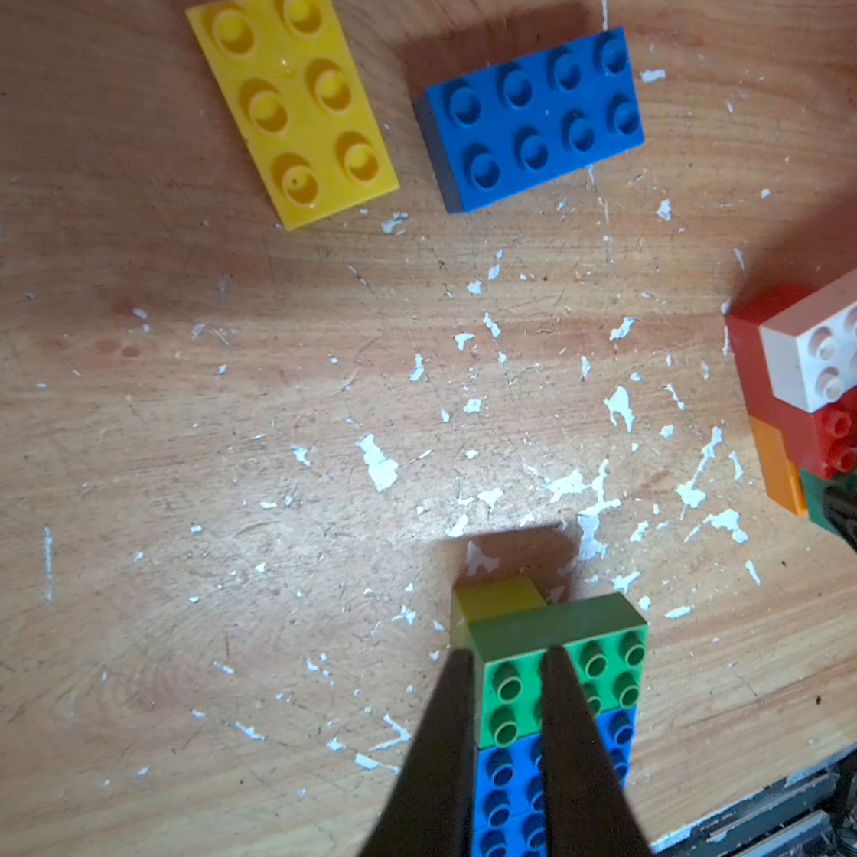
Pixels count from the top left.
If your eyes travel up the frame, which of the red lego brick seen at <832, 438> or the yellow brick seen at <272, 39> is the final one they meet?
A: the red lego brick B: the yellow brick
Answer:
B
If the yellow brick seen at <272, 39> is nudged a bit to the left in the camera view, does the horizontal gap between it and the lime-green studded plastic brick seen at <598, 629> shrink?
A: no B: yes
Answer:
A
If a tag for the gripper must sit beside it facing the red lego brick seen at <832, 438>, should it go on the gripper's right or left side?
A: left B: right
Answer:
B
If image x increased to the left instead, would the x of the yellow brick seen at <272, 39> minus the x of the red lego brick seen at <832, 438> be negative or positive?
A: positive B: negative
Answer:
A
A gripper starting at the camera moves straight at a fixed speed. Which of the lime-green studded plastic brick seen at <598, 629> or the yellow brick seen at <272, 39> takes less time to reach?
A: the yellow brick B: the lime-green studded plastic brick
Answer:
A
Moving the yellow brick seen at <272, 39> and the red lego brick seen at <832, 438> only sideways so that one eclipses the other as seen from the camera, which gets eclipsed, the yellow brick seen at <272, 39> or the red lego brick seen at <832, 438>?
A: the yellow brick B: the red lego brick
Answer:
B
